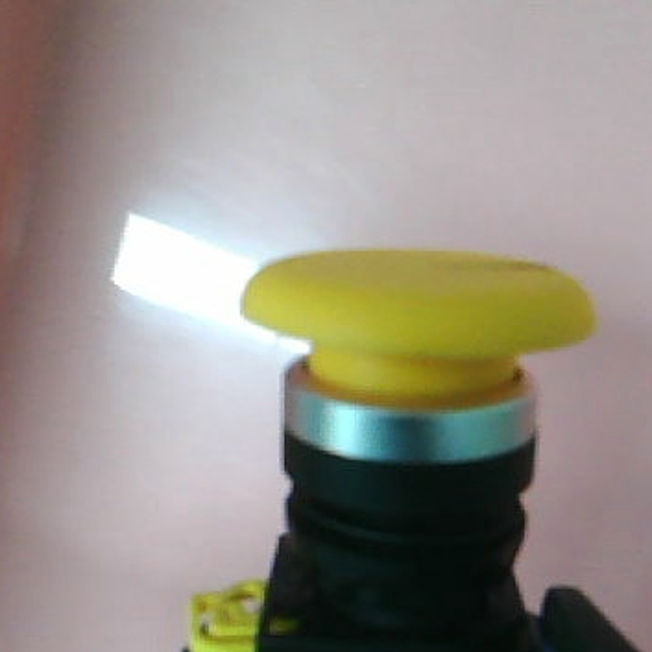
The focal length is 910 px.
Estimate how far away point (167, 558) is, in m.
0.199
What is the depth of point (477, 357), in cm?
9.0
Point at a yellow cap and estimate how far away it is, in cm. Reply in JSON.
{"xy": [405, 324], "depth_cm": 8.8}
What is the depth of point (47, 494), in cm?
19.7
